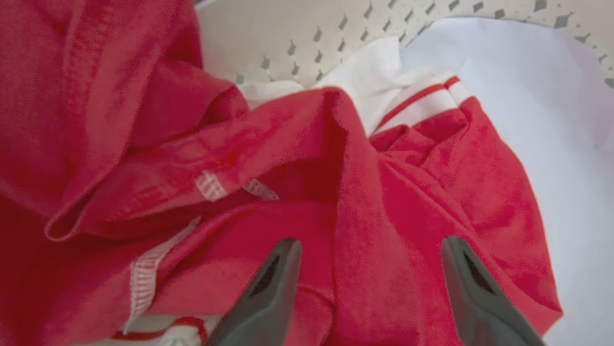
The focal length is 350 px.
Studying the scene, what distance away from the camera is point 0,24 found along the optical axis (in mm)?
101

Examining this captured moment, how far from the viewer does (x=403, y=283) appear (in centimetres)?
10.9

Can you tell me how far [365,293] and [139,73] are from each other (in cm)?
9.5

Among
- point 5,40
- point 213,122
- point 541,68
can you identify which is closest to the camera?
point 5,40

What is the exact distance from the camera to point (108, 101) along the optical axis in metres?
0.113

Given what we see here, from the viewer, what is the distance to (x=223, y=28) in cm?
15.3

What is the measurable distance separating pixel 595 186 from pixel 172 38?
21.2 centimetres

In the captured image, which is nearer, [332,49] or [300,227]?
[300,227]

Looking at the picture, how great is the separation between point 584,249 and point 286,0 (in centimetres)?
19.7

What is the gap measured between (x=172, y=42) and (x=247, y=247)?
71mm

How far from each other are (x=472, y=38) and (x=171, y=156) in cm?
17.0

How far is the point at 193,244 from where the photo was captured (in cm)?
11.9

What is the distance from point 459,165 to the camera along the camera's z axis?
0.506 feet

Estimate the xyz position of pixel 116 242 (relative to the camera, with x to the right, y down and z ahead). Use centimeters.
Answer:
(-6.2, 2.3, 12.3)

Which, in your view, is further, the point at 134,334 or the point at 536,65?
the point at 536,65

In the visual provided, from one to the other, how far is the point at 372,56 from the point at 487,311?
165 millimetres

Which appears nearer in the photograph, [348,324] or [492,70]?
[348,324]

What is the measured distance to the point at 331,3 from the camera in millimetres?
174

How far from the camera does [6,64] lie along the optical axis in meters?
0.103

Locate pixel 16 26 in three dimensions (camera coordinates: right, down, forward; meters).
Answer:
(-0.073, -0.036, 0.102)

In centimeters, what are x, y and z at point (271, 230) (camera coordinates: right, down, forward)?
(-1.2, 2.0, 12.4)

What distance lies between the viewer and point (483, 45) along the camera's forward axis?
0.194 metres

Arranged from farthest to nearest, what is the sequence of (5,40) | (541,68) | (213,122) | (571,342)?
1. (541,68)
2. (571,342)
3. (213,122)
4. (5,40)
